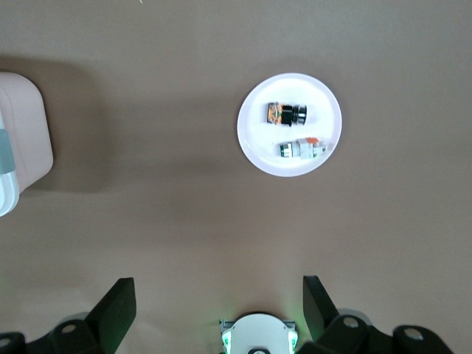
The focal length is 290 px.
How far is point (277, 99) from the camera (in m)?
0.498
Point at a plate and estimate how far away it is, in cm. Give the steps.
Pixel: (261, 138)
Edges: (237, 125), (341, 125)
Span in the image = 341 − 237 = 104 px
Physical span ≈ 18.3 cm
Depth = focal length × physical span ÷ span in the image = 290 × 18.3 ÷ 104 = 51.0 cm
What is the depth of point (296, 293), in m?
0.665
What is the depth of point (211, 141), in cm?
53.8
